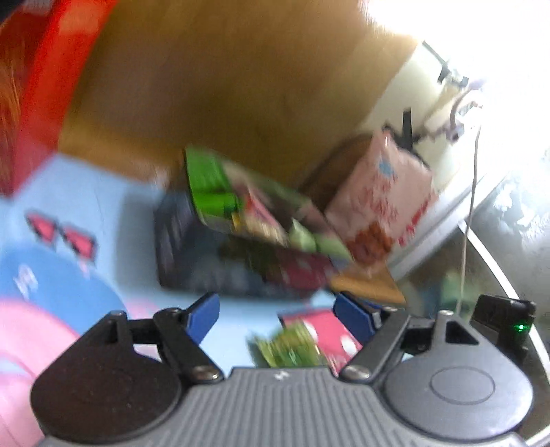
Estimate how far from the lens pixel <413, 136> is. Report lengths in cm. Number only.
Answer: 41.1
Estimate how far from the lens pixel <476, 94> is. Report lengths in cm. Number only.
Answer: 30.8
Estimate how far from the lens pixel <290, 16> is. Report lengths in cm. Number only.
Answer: 20.4
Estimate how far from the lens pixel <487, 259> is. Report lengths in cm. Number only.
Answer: 49.4
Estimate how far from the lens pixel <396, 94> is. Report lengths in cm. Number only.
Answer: 33.6
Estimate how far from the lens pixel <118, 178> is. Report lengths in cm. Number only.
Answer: 25.3
